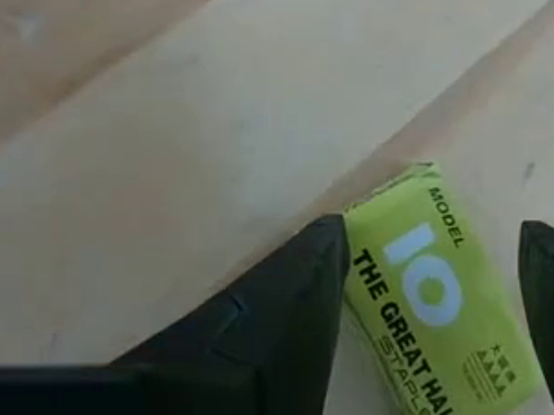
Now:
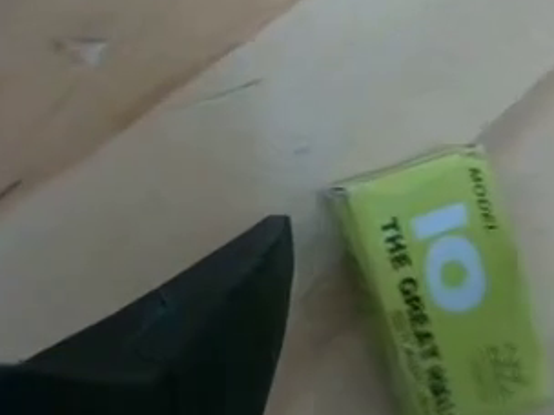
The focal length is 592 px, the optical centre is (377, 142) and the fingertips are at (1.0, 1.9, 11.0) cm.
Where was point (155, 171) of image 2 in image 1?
[92, 147]
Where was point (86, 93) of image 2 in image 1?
[18, 68]
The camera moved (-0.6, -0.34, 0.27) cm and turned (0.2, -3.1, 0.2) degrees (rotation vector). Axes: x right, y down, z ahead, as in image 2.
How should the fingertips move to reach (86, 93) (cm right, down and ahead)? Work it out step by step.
In image 1: (18, 68)
Lens distortion: small
Corrected for the turn = (18, 68) rotated by (-0.2, 3.1, -0.2) degrees = (60, 73)
Disparity in x = 60 − 86 = -26 px
Pixels from centre = 60 − 377 = -317 px
Depth = (focal length × move right − pixels from centre × move ahead) ÷ disparity = (592 × (-0.6) − (-317) × 0.27) ÷ (-26) = (-355.2 − (-85.59)) ÷ (-26) = -269.61 ÷ (-26) = 10.4 cm
Right of the camera = (x − centre x) × depth ÷ focal length = (86 − 377) × 10.4 ÷ 592 = -5.1 cm
Down from the camera = (y − centre y) × depth ÷ focal length = (93 − 142) × 10.4 ÷ 592 = -0.9 cm
Offset = (right, down, depth) − fingertips = (-5.1, -0.9, 10.4) − (1.0, 1.9, 11.0) = (-6.1, -2.8, -0.6) cm
Would closing now pinch that exact spot? no
